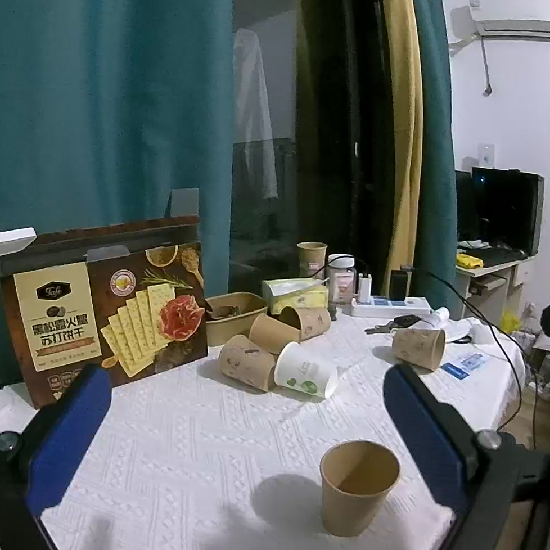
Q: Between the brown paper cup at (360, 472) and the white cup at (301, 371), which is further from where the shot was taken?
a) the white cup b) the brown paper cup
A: a) the white cup
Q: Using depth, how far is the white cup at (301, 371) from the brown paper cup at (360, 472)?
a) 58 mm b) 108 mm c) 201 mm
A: c) 201 mm
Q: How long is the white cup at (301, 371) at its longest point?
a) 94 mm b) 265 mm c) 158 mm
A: a) 94 mm
